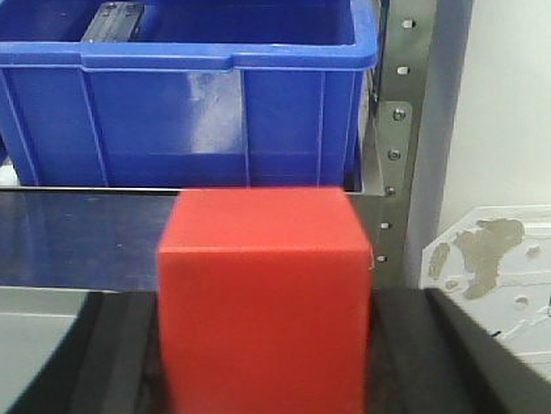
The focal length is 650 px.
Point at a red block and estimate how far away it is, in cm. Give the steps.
Location: (264, 268)
Edges: (159, 310), (367, 310)
Size in pixels = 367 - 159 = 208 px
Actual size ≈ 3.2 cm
Distance from the camera = focal length · actual size / size in pixels = 650 · 3.2 / 208 = 10.0 cm
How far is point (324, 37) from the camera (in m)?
0.873
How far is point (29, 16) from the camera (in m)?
0.653
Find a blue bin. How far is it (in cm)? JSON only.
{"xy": [234, 87], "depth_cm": 54.3}
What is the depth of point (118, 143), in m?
0.587
